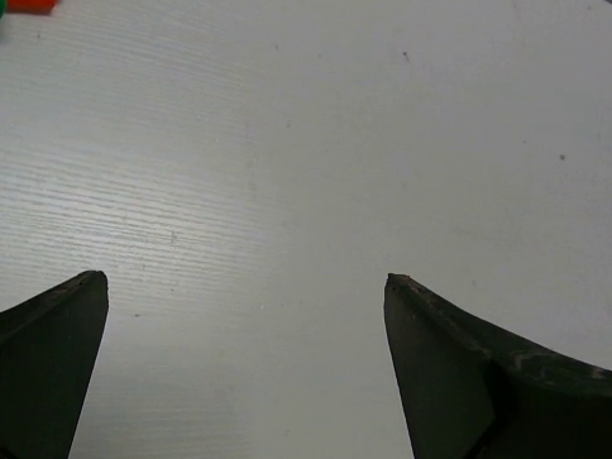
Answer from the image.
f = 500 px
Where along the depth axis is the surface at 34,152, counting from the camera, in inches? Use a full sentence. Looking through the camera, the surface at 34,152 is about 10.6 inches away.
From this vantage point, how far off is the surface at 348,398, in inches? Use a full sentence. In this image, the depth of the surface at 348,398 is roughly 13.7 inches.
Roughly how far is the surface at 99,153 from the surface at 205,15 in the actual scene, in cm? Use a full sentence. The distance of the surface at 99,153 from the surface at 205,15 is about 12.8 centimeters.
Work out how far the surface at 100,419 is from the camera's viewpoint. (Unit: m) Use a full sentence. The camera sees the surface at 100,419 at a depth of 0.265 meters.
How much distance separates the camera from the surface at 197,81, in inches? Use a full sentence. In this image, the depth of the surface at 197,81 is roughly 13.0 inches.
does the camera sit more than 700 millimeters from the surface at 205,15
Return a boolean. False
